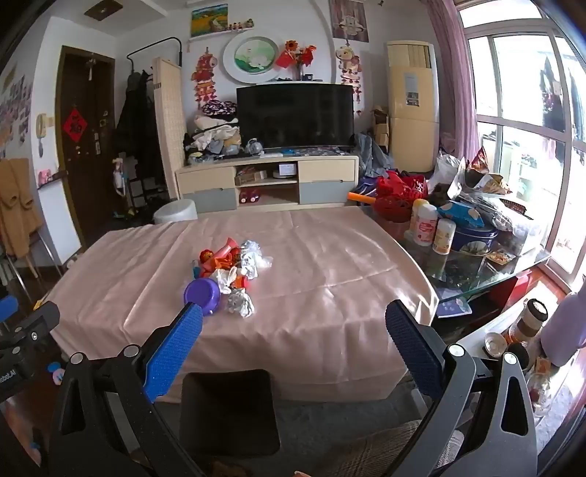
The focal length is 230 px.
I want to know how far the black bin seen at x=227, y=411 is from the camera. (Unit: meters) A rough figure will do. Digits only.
0.32
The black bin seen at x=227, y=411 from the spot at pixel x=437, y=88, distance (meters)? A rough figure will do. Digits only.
2.37
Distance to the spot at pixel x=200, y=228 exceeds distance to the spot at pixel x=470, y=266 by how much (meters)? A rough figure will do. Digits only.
0.24
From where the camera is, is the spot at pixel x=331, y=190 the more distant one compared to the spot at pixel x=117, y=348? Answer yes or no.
Yes
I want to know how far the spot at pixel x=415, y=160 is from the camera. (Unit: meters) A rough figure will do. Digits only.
1.71
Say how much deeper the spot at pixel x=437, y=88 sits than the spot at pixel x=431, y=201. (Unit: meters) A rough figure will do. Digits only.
0.73
